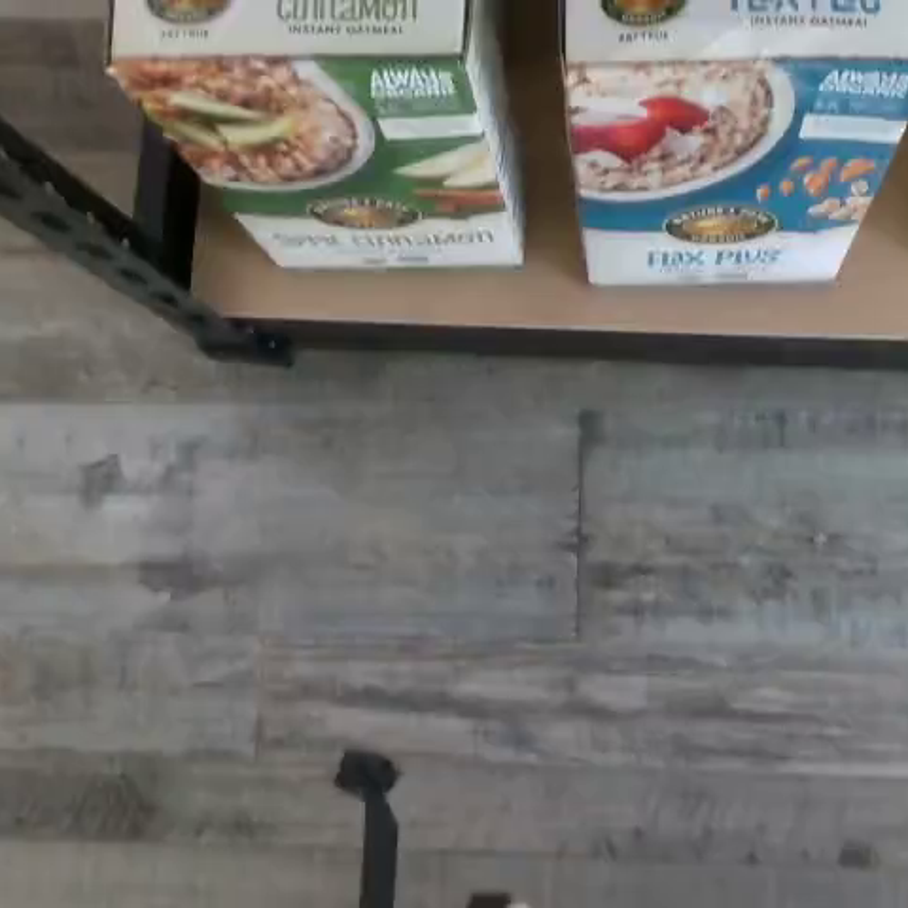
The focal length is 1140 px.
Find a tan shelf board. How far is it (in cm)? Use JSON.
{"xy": [891, 294], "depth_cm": 58.8}
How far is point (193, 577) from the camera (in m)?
0.662
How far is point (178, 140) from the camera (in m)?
0.445
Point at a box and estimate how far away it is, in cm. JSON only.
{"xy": [345, 122], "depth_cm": 42.6}
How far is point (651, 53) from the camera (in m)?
0.386
